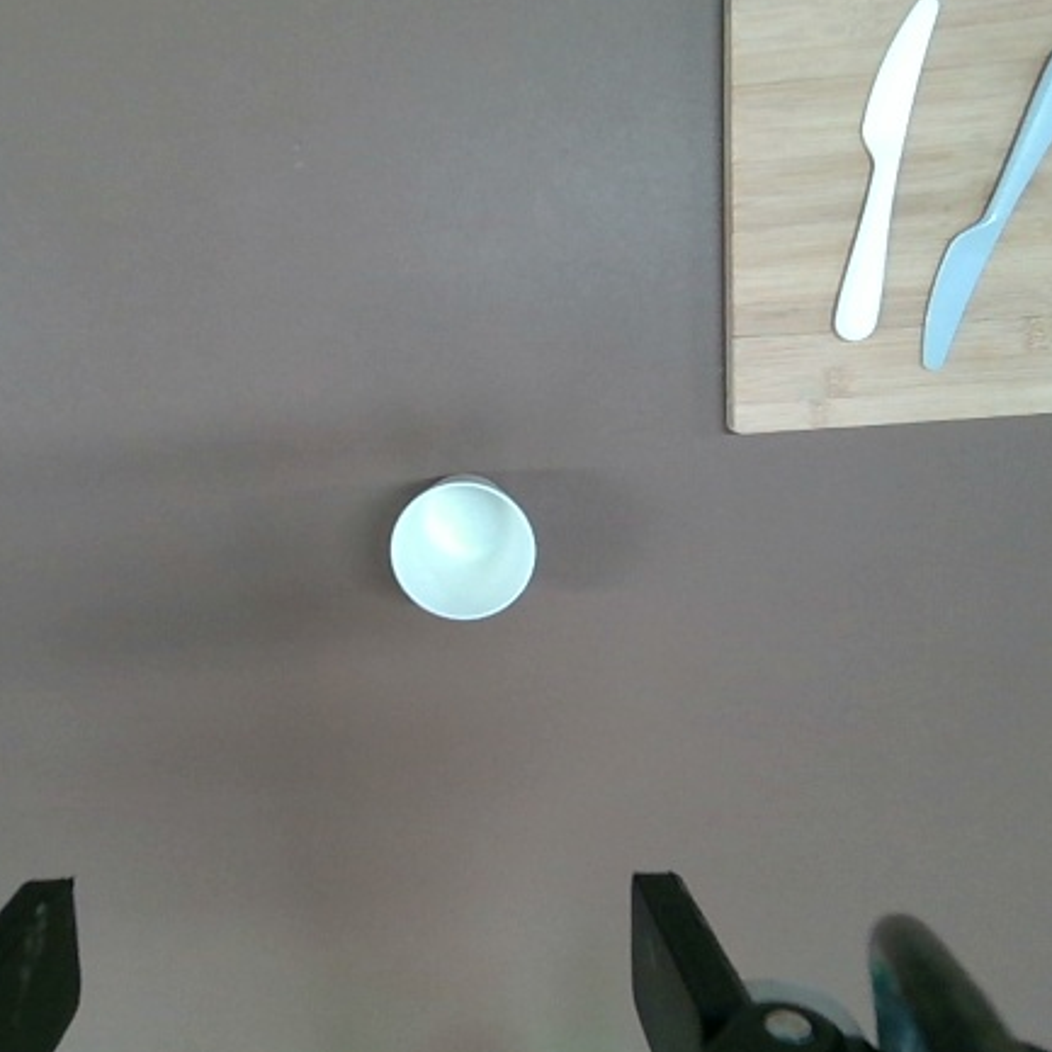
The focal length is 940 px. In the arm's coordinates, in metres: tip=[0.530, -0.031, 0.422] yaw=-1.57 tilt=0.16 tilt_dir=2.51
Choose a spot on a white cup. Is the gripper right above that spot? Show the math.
White cup: pixel (462, 545)
Going straight down, the gripper lands at: (454, 483)
Gap right in the picture ≈ 0.006 m
Gap up in the picture ≈ -0.036 m
Picture right, in the arm's axes = (cos(yaw), sin(yaw)) = (cos(-1.57), sin(-1.57)) = (0.001, -1.000)
Picture up, in the arm's axes = (-sin(yaw), cos(yaw)) = (1.000, 0.001)
Move = gap right × picture right + gap up × picture up = 0.006 × (0.001, -1.000) + (-0.036) × (1.000, 0.001) = (-0.036, -0.006) m
New position = tip + move = (0.530, -0.031) + (-0.036, -0.006) = (0.494, -0.037) m
Distance to move = √((-0.036)² + (-0.006)²) = 0.036 m
Lined up (within 0.02 m)? 0.036 ≥ 0.02, so no
